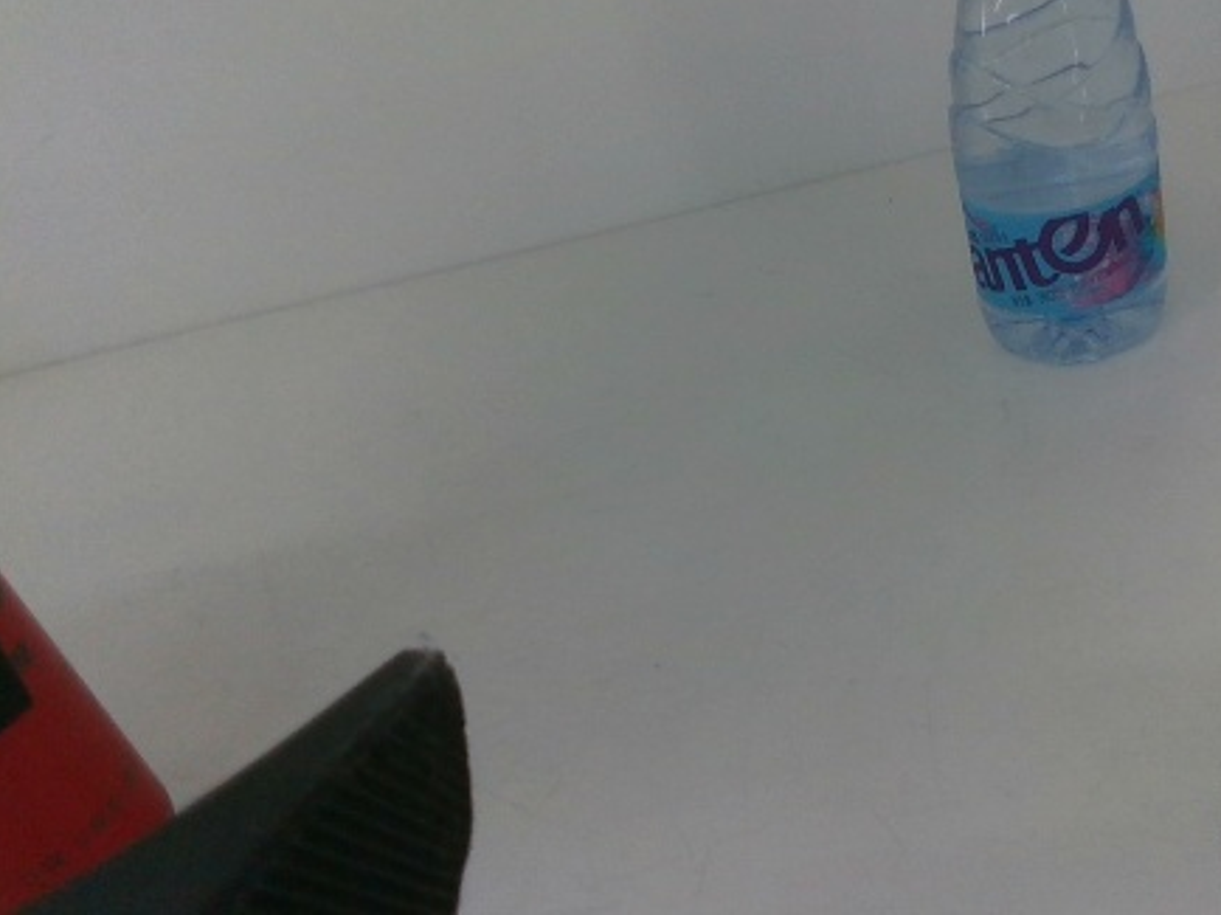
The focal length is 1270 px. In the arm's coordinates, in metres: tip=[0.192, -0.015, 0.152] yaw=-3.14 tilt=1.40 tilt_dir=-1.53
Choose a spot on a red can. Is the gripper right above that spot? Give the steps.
Red can: at (26, 792)
Where the gripper would land: below the picture
Gap right in the picture ≈ -0.193 m
Gap up in the picture ≈ 0.109 m
Picture right, in the arm's axes = (cos(yaw), sin(yaw)) = (cos(-3.14), sin(-3.14)) = (-1.000, -0.002)
Picture up, in the arm's axes = (-sin(yaw), cos(yaw)) = (0.002, -1.000)
Move = gap right × picture right + gap up × picture up = -0.193 × (-1.000, -0.002) + 0.109 × (0.002, -1.000) = (0.193, -0.109) m
Goal = tip + move = (0.192, -0.015) + (0.193, -0.109) = (0.385, -0.124) m
Distance to move = √(0.193² + (-0.109)²) = 0.222 m
Lined up (within 0.02 m)? 0.222 ≥ 0.02, so no
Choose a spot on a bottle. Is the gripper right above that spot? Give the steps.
Bottle: at (1050, 116)
Where the gripper would land: below the picture
Gap right in the picture ≈ 0.066 m
Gap up in the picture ≈ 0.299 m
Picture right, in the arm's axes = (cos(yaw), sin(yaw)) = (cos(-3.14), sin(-3.14)) = (-1.000, -0.002)
Picture up, in the arm's axes = (-sin(yaw), cos(yaw)) = (0.002, -1.000)
Move = gap right × picture right + gap up × picture up = 0.066 × (-1.000, -0.002) + 0.299 × (0.002, -1.000) = (-0.065, -0.299) m
Goal = tip + move = (0.192, -0.015) + (-0.065, -0.299) = (0.127, -0.314) m
Distance to move = √((-0.065)² + (-0.299)²) = 0.306 m
Lined up (within 0.02 m)? 0.306 ≥ 0.02, so no
